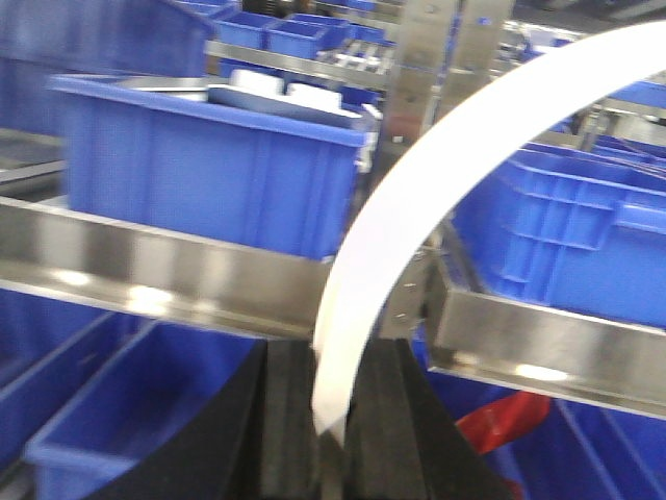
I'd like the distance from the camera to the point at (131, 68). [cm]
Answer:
93.1 centimetres.
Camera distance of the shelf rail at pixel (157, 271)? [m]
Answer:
0.595 metres.
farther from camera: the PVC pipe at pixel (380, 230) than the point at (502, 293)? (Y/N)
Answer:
N.
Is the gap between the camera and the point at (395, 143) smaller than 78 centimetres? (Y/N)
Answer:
Y.
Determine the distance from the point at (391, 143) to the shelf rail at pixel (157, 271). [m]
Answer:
0.307 metres.
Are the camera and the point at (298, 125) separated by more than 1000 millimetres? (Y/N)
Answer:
N.
